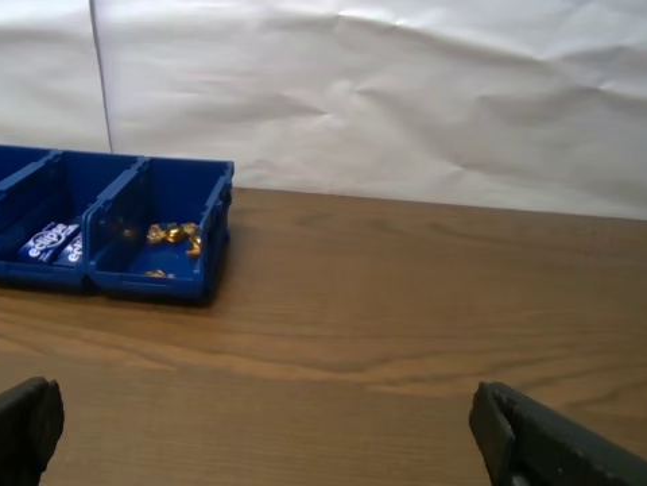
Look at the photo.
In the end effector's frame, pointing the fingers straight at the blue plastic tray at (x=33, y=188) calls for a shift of 0.241 meters left and 0.080 meters down.
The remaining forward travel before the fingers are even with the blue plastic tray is 0.331 meters.
